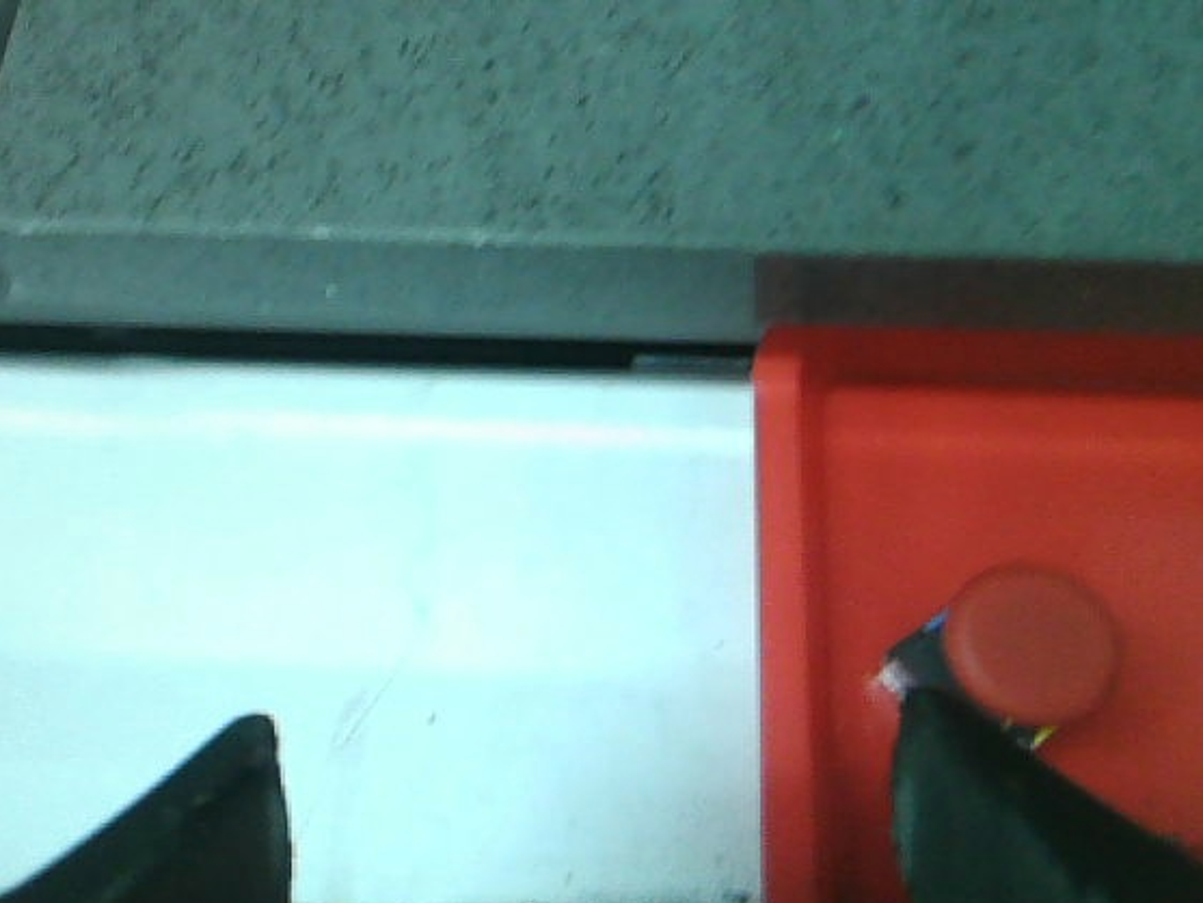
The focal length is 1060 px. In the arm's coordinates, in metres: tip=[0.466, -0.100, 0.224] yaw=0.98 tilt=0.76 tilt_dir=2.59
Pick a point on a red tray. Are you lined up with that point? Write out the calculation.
Red tray: pixel (927, 459)
Going straight down, the gripper lands at: (635, 883)
Error right in the picture: about 0.096 m
Error up in the picture: about 0.122 m
Picture right, in the arm's axes = (cos(yaw), sin(yaw)) = (cos(0.98), sin(0.98)) = (0.557, 0.830)
Picture up, in the arm's axes = (-sin(yaw), cos(yaw)) = (-0.830, 0.557)
Move = error right * picture right + error up * picture up = 0.096 * (0.557, 0.830) + 0.122 * (-0.830, 0.557) = (-0.048, 0.148) m
Goal = tip + move = (0.466, -0.100) + (-0.048, 0.148) = (0.418, 0.048) m
Length of the move = sqrt((-0.048)^2 + 0.148^2) = 0.156 m
Lined up (within 0.02 m)? 0.156 >= 0.02, so no
